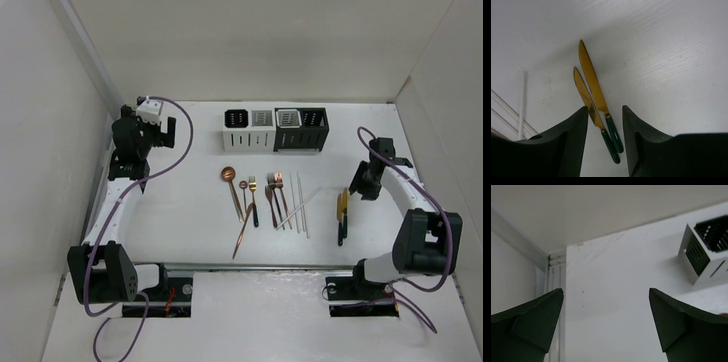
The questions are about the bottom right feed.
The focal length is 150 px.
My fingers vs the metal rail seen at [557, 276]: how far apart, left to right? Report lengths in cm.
Approximately 18.7cm left.

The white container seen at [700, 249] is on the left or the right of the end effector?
Hmm, right.

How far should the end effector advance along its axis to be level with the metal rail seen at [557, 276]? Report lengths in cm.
24.6cm or so.

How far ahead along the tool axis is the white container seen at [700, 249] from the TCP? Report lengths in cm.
The white container seen at [700, 249]: 16.4cm.

